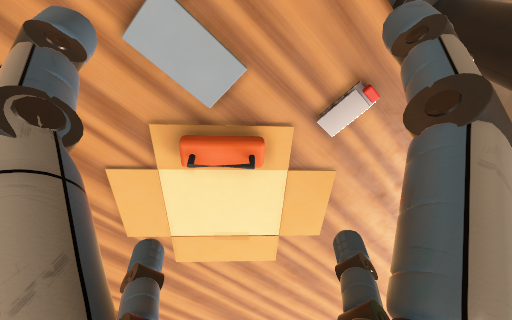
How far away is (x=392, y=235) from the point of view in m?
0.602

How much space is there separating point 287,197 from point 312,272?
26.1 centimetres

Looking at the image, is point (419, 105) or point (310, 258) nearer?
point (419, 105)

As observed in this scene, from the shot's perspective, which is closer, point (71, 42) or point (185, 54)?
point (71, 42)

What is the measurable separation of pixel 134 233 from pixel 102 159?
177 mm

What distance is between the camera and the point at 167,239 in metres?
0.575

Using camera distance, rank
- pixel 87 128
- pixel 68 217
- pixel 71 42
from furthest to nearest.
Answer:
1. pixel 87 128
2. pixel 71 42
3. pixel 68 217

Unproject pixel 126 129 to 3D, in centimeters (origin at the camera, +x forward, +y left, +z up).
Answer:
(42.6, 19.7, 4.6)

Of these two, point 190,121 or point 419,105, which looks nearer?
point 419,105

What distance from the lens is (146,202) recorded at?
1.666 ft

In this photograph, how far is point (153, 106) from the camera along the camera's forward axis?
406 millimetres

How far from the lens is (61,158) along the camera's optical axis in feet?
0.183

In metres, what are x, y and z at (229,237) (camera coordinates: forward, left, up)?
(0.574, 0.054, -0.159)

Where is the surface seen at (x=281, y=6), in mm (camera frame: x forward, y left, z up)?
(340, -31, 186)

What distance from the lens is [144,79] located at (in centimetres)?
38.3

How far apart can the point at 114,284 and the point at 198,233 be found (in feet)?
0.908

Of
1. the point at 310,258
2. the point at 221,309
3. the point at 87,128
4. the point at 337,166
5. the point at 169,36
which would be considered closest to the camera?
the point at 169,36

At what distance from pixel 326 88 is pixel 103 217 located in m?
0.462

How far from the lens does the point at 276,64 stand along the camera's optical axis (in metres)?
0.380

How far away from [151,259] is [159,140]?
1.003ft

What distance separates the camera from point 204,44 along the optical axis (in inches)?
13.91

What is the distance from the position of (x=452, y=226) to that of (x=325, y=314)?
2.862ft

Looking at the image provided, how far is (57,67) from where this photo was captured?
72mm
